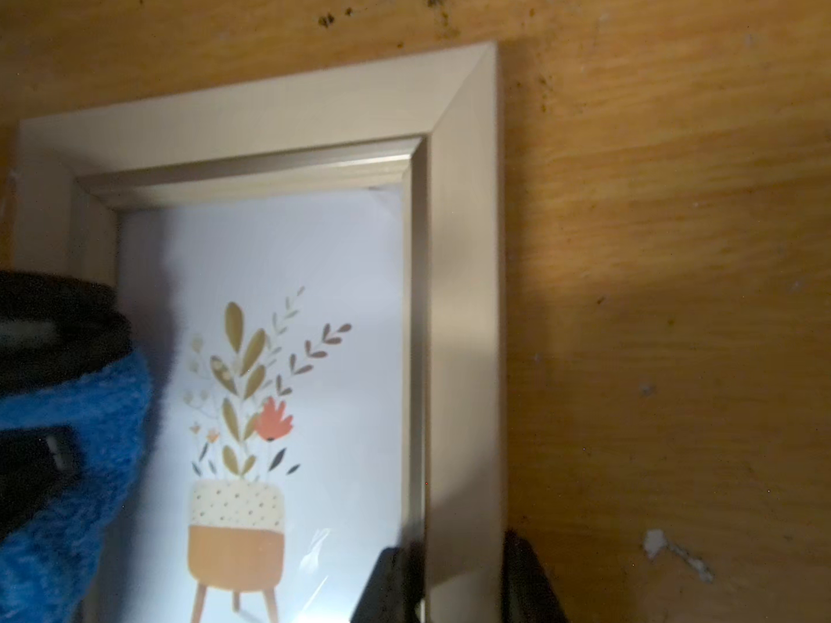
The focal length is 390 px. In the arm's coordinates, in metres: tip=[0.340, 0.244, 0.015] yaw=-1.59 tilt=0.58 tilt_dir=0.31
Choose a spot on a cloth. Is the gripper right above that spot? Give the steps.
Cloth: pixel (57, 512)
Where the gripper would land: (435, 568)
Offset right in the image: about -0.087 m
Offset up in the image: about 0.012 m
Image right, in the arm's axes = (cos(yaw), sin(yaw)) = (cos(-1.59), sin(-1.59)) = (-0.019, -1.000)
Image up, in the arm's axes = (-sin(yaw), cos(yaw)) = (1.000, -0.019)
Move = offset right * image right + offset up * image up = -0.087 * (-0.019, -1.000) + 0.012 * (1.000, -0.019) = (0.014, 0.087) m
New position = tip + move = (0.340, 0.244) + (0.014, 0.087) = (0.354, 0.331) m
Distance to move = sqrt(0.014^2 + 0.087^2) = 0.088 m
Lined up (within 0.02 m)? 0.088 >= 0.02, so no
